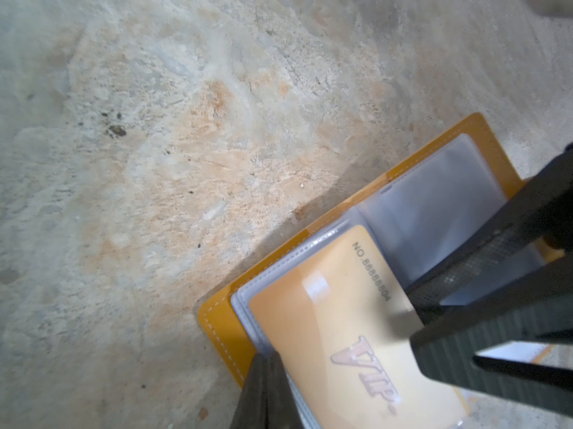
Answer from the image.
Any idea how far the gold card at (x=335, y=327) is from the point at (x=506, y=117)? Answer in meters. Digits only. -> 0.209
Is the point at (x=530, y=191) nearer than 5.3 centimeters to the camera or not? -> no
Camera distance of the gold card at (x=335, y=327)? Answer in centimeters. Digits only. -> 9.3
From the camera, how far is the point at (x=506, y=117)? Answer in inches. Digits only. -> 7.8
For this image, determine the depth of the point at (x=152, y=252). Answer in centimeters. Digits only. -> 8.9
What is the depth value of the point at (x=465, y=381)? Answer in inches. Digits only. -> 3.1
